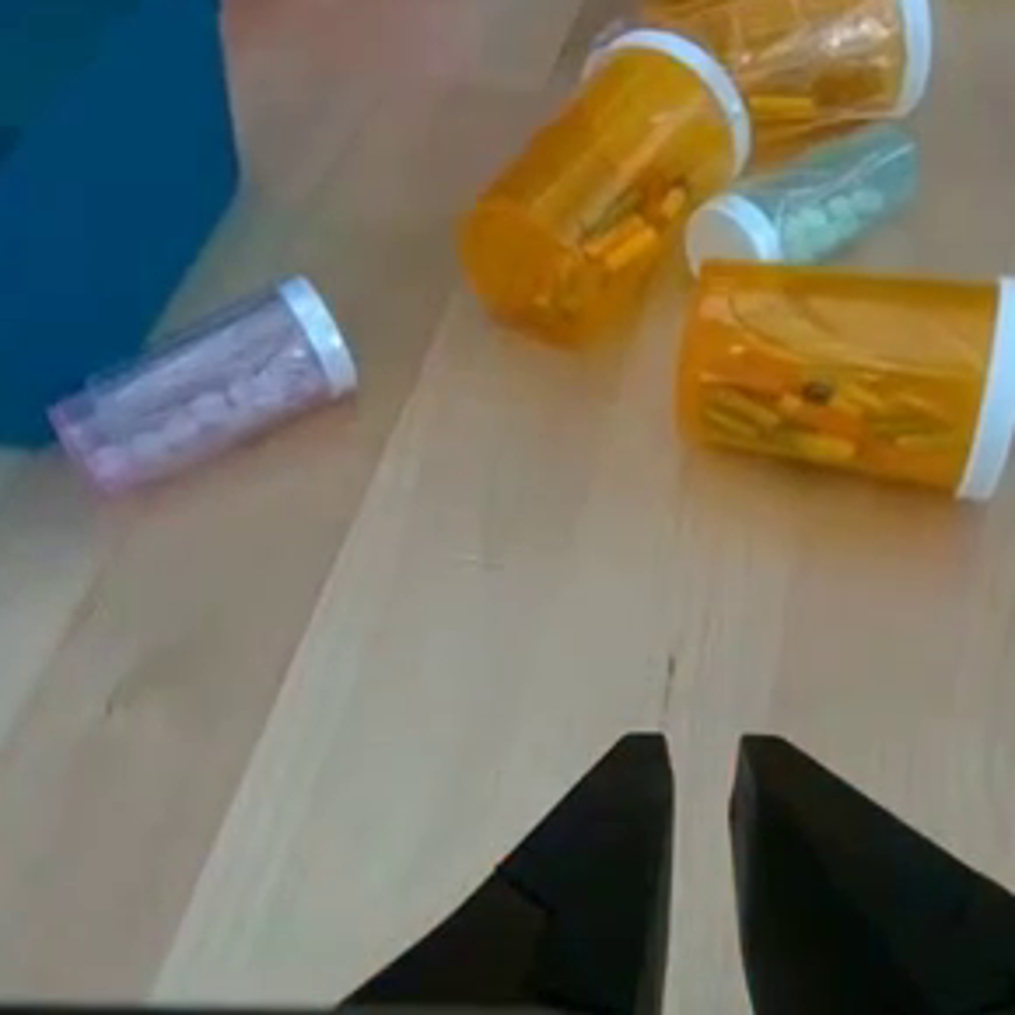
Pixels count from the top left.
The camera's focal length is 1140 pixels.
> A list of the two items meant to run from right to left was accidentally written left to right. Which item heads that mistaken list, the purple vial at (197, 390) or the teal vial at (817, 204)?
the purple vial
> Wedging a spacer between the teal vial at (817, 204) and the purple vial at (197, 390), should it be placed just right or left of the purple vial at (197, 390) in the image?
right
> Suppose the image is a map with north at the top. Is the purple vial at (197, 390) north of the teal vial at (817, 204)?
no
